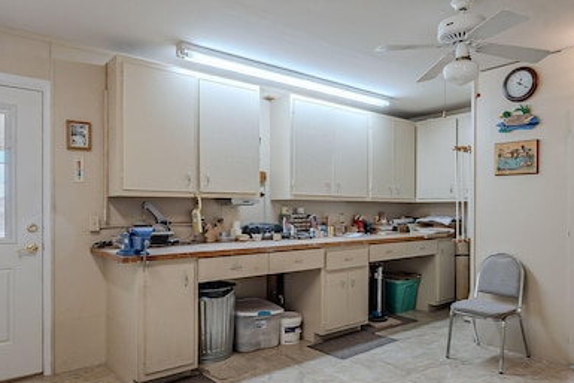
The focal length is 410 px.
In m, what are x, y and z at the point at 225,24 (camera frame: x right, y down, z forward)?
(-0.42, -1.17, 2.98)

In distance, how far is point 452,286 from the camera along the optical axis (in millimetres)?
4968

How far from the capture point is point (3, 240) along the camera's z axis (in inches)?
121

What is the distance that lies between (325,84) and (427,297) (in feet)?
9.08

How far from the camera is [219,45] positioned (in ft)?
11.0

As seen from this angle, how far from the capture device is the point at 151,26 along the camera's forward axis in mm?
3043

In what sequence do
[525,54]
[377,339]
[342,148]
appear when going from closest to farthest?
[525,54] < [377,339] < [342,148]

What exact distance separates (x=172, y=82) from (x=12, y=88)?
1.12 m

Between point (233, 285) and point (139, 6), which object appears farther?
point (233, 285)

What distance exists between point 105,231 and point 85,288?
0.47 metres

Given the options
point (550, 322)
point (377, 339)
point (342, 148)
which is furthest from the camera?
point (342, 148)

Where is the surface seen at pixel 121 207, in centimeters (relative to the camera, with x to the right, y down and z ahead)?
(-138, 15, 355)

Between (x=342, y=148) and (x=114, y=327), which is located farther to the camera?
(x=342, y=148)

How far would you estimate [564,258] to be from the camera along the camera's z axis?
316 centimetres

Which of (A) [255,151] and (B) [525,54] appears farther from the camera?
(A) [255,151]

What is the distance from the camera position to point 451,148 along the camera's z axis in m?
5.04

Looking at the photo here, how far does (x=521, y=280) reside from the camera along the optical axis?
3316mm

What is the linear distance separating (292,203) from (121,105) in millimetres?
2155

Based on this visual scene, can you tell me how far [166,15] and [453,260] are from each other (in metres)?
4.10

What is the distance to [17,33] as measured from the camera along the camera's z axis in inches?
123

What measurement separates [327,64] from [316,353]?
2578 mm

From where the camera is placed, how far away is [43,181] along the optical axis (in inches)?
127

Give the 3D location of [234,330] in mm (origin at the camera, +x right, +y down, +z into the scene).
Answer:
(-451, 1229, 3607)
